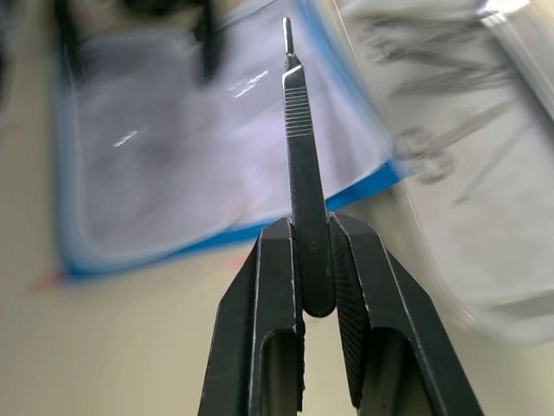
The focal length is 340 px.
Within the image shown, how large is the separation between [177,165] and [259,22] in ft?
0.438

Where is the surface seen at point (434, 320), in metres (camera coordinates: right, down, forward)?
(0.029, 0.021, 0.061)

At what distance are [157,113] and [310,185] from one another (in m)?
0.155

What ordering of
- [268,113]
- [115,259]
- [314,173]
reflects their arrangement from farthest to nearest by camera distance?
[268,113] → [115,259] → [314,173]

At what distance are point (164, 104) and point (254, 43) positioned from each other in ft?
0.272

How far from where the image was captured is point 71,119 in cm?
20.5

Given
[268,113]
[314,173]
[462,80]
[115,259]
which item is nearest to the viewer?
[314,173]

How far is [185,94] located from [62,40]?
0.311ft

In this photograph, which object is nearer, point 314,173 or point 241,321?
point 241,321

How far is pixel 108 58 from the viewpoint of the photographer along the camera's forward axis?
23.0 centimetres

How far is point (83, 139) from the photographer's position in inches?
7.88

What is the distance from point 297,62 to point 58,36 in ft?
0.663

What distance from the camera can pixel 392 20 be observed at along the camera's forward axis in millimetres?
296

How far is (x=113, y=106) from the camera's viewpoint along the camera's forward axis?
0.702ft

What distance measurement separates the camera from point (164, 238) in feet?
0.595

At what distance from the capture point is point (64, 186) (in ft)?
0.611

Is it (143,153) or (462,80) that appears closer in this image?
(143,153)

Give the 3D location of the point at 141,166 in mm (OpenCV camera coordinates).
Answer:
(-79, -23, 198)

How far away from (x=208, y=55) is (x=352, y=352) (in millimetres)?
228

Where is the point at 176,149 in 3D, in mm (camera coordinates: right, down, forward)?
(-62, -34, 207)

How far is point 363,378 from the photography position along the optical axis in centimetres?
6.3

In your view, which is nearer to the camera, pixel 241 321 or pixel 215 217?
pixel 241 321

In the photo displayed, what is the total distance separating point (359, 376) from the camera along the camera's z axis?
64mm
